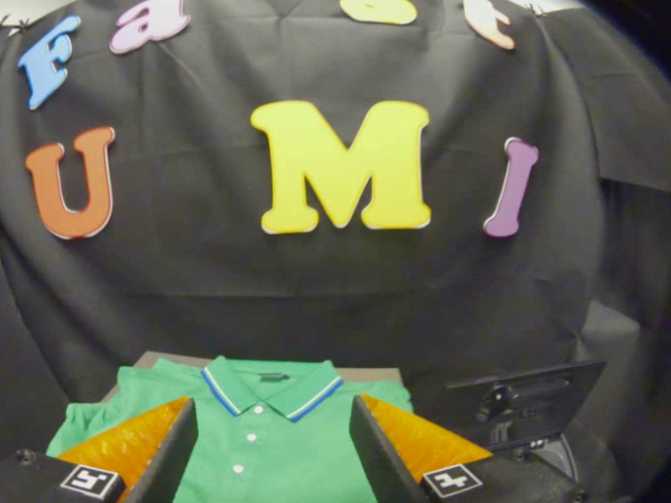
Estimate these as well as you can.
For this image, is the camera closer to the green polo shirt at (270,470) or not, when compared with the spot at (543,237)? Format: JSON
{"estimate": true}
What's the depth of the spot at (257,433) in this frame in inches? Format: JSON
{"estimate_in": 8.9}
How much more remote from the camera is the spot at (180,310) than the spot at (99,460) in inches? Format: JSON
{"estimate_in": 23.7}
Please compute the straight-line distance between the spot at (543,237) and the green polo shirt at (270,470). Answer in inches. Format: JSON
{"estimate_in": 33.0}
